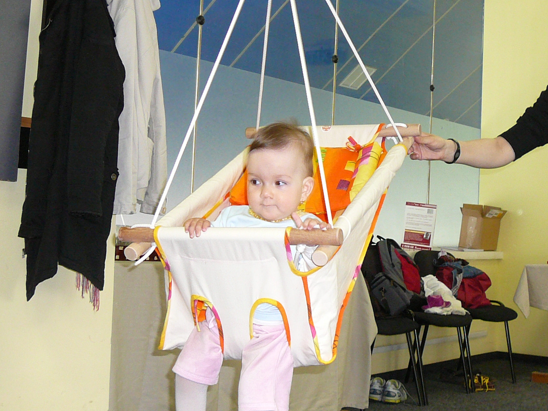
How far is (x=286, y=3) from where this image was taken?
4078mm

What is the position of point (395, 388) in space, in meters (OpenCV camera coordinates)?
(0.71, 1.06, 3.71)

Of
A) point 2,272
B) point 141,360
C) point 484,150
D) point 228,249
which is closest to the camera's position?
point 228,249

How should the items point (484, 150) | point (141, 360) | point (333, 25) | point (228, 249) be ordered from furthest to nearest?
point (333, 25) > point (141, 360) > point (484, 150) > point (228, 249)

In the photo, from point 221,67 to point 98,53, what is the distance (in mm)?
1714

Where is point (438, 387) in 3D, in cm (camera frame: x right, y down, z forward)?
(107, 119, 413)

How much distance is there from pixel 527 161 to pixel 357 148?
386 centimetres

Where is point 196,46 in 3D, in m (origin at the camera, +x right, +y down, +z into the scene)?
(-0.42, -0.87, 3.55)

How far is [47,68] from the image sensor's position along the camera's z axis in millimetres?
2043

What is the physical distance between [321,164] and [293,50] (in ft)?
10.0

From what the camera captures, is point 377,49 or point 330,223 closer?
point 330,223

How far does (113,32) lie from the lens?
210 cm

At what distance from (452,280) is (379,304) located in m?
0.89

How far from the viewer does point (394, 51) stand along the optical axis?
5.11m

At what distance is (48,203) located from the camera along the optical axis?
199 centimetres

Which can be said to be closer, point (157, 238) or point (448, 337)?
point (157, 238)

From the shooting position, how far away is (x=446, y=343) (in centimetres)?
487

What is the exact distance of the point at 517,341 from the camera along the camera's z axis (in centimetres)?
527

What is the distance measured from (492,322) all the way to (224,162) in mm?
2918

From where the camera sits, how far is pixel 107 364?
2339 mm

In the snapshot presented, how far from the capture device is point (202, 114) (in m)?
3.62

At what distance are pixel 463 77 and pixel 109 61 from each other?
171 inches

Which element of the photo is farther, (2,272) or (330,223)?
(2,272)
